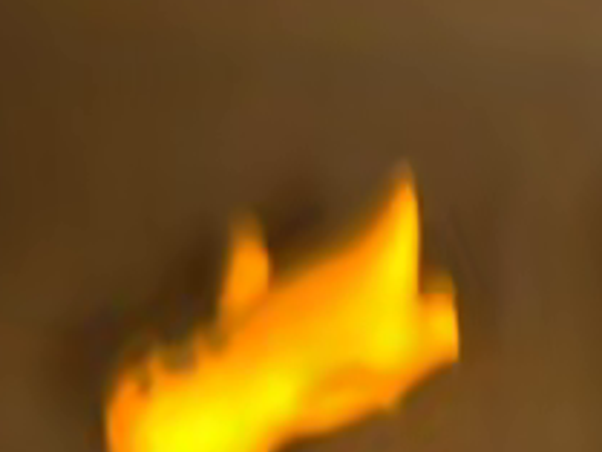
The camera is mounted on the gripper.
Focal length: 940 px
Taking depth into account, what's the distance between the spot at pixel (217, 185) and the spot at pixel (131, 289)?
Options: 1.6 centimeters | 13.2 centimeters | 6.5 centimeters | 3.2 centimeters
6.5 centimeters
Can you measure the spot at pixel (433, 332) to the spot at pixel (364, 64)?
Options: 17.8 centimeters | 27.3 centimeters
17.8 centimeters
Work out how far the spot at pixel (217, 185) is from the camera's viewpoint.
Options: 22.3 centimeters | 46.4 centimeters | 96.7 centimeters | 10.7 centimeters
46.4 centimeters
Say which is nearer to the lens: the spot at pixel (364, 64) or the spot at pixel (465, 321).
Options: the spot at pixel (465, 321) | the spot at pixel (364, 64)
the spot at pixel (465, 321)
